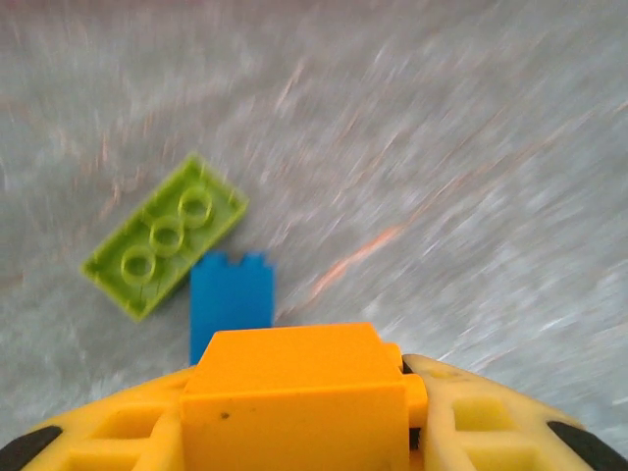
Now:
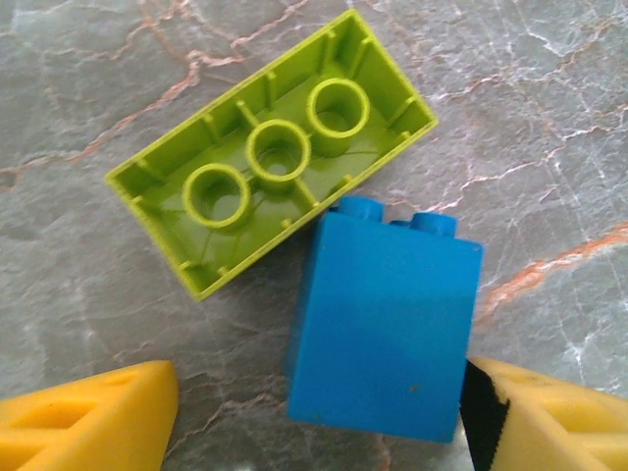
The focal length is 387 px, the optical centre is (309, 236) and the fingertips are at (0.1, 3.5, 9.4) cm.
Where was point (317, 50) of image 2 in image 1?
[178, 177]
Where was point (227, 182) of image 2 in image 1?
[144, 256]
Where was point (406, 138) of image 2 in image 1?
[233, 214]
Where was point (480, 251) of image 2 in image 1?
[272, 269]
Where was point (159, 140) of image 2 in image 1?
[102, 243]
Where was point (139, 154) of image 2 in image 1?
[93, 252]
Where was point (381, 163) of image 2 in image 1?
[222, 230]
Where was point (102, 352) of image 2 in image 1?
[93, 364]
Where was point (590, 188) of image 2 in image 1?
[362, 214]
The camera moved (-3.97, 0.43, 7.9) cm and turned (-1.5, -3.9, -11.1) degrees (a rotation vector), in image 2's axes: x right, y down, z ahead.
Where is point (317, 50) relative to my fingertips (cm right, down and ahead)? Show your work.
Same point in image 1: (178, 177)
Lens distortion: small
Without the rotation = (178, 177) rotated by (1.5, 3.9, 11.1) degrees = (220, 147)
Parallax in x = 220 - 317 = -97 px
Pixels from centre = 220 - 309 = -89 px
Depth = (focal length · move right - pixels from centre · move ahead) / parallax = (387 · (-3.97) - (-89) · 7.9) / (-97) = (-1536.39 - (-703.1)) / (-97) = -833.29 / (-97) = 8.6 cm
Right of the camera = (x - centre x) · depth / focal length = (317 - 309) · 8.6 / 387 = 0.2 cm
Down from the camera = (y - centre y) · depth / focal length = (50 - 236) · 8.6 / 387 = -4.1 cm
From the fingertips = (right, down, depth) - fingertips = (0.2, -4.1, 8.6) - (0.1, 3.5, 9.4) = (0.1, -7.6, -0.8) cm
Between the fingers? no
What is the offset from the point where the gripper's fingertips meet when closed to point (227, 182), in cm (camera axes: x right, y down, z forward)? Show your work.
Same point in image 1: (144, 256)
Lens distortion: small
Without the rotation = (144, 256) rotated by (1.5, 3.9, 11.1) degrees = (174, 217)
Parallax in x = 174 - 227 = -53 px
Pixels from centre = 174 - 309 = -135 px
Depth = (focal length · move right - pixels from centre · move ahead) / parallax = (387 · (-3.97) - (-135) · 7.9) / (-53) = (-1536.39 - (-1066.5)) / (-53) = -469.89 / (-53) = 8.9 cm
Right of the camera = (x - centre x) · depth / focal length = (227 - 309) · 8.9 / 387 = -1.9 cm
Down from the camera = (y - centre y) · depth / focal length = (182 - 236) · 8.9 / 387 = -1.2 cm
From the fingertips = (right, down, depth) - fingertips = (-1.9, -1.2, 8.9) - (0.1, 3.5, 9.4) = (-2.0, -4.7, -0.5) cm
Between the fingers? no
